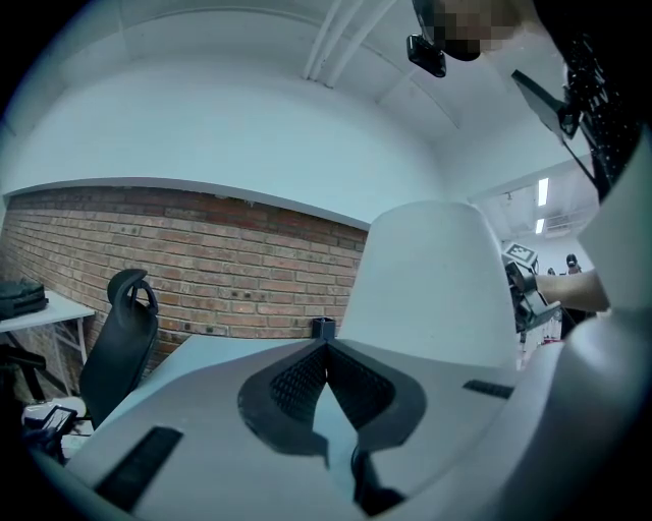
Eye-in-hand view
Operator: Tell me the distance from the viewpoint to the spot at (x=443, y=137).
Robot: 152.4cm.
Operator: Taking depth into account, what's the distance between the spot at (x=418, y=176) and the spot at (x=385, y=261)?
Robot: 165.0cm.
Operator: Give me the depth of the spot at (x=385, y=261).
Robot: 14.2cm.
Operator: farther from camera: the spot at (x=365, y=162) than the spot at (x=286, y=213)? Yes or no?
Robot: Yes.
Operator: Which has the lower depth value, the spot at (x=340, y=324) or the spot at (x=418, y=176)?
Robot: The spot at (x=340, y=324).
